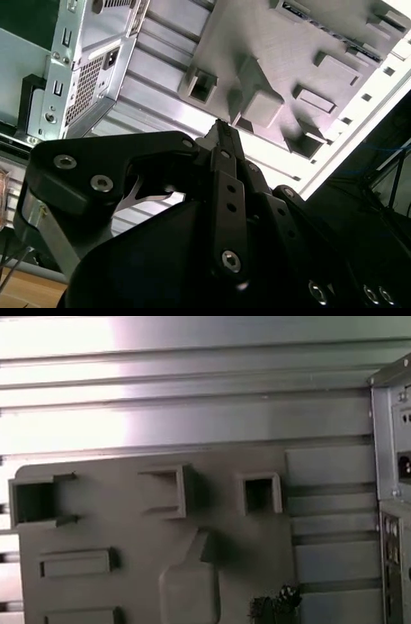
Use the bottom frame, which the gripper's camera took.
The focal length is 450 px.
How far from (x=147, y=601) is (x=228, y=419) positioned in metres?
0.161

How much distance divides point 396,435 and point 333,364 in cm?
7.8

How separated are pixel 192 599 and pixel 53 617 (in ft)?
0.613

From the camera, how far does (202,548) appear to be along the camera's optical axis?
0.282 metres

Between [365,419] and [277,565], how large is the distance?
14.0 centimetres

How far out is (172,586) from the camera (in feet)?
0.741

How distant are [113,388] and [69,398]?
0.037 meters

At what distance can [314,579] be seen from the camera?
0.365 meters

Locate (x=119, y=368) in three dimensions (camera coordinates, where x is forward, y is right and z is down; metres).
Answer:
(0.371, -0.071, -0.084)

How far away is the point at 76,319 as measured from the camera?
372mm

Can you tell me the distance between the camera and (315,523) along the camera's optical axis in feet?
1.194

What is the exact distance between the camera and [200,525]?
0.364 metres

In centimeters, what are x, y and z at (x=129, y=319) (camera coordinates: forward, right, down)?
(36.9, -6.3, -12.5)

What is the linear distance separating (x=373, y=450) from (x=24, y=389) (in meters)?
0.293

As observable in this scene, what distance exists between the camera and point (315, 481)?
0.363 m

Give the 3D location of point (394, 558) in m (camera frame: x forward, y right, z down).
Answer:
(0.324, 0.140, 0.066)

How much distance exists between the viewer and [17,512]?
336mm

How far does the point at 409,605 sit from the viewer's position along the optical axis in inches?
11.73
